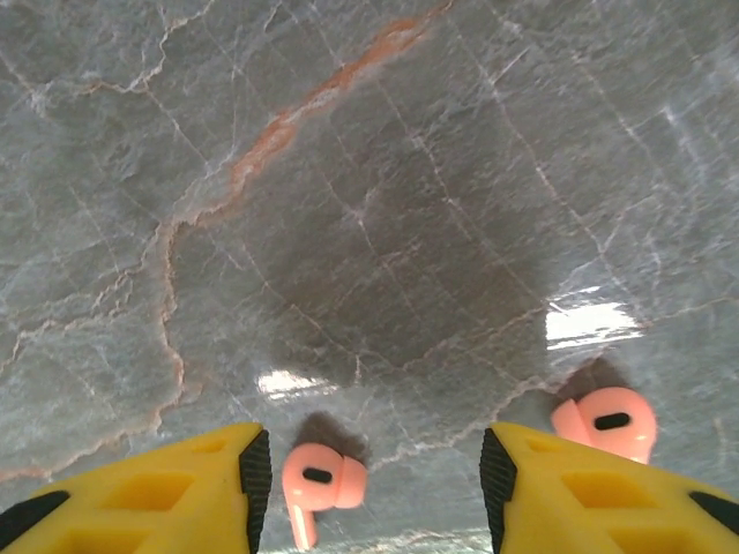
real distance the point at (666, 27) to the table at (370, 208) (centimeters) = 6.8
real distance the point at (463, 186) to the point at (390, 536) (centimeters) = 9.7
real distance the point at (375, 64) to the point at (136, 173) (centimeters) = 6.1
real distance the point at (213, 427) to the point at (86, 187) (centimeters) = 6.9
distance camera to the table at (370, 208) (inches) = 4.0
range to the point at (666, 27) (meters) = 0.087
